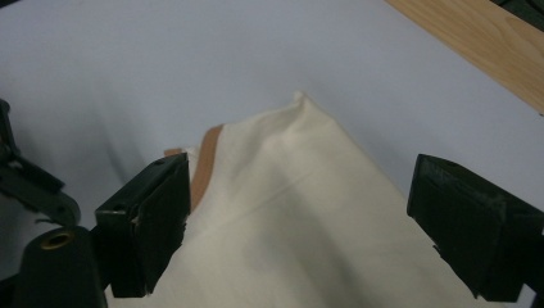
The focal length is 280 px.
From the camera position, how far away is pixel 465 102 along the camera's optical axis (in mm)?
203

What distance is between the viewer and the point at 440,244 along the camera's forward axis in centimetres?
8.1

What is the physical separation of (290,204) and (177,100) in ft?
0.411

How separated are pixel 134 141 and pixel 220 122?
0.068 metres

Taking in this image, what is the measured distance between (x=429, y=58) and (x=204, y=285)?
23.5 centimetres

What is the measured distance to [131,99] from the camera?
231mm

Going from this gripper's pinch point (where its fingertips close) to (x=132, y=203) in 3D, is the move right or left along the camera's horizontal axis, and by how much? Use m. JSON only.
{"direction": "left", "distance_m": 0.041}

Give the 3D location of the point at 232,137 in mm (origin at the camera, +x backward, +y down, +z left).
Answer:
(-206, -12, 28)

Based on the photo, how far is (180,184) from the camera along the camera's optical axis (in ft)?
0.287

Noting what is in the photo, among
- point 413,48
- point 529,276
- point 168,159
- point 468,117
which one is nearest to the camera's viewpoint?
point 529,276

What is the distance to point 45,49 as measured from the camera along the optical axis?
266mm

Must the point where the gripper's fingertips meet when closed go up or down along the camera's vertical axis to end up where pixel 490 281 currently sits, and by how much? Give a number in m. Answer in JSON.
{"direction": "down", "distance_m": 0.023}

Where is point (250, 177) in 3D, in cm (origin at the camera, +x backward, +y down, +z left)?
(-19.1, 1.6, 1.4)

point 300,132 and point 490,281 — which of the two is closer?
point 490,281

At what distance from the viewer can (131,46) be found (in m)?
0.258

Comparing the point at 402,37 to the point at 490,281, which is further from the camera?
the point at 402,37

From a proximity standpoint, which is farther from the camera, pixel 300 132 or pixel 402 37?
pixel 402 37

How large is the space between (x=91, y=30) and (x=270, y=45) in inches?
7.09

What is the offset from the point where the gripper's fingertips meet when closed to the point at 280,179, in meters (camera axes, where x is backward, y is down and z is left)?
(-0.076, 0.011, 0.003)

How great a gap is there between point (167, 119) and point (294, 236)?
132mm

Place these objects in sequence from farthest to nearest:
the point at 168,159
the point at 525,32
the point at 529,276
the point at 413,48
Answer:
the point at 525,32
the point at 413,48
the point at 168,159
the point at 529,276

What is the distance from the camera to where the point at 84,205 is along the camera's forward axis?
0.635ft

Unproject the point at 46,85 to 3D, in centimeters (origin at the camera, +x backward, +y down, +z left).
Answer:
(-24.6, -6.1, 20.0)

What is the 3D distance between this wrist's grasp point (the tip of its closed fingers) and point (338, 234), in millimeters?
78

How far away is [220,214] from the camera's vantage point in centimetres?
18.2

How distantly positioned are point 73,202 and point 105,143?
84 mm

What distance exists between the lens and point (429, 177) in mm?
87
